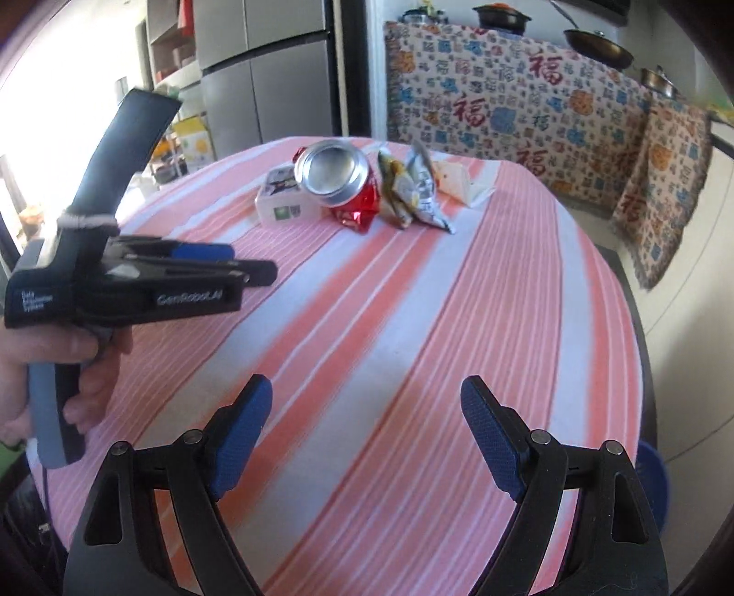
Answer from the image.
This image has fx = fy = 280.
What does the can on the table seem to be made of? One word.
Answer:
Metal
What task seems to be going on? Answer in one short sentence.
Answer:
Someone seems to be using hand-held grippers to clear rubbish from a table.
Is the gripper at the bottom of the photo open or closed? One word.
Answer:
Open
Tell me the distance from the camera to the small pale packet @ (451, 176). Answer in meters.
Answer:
0.259
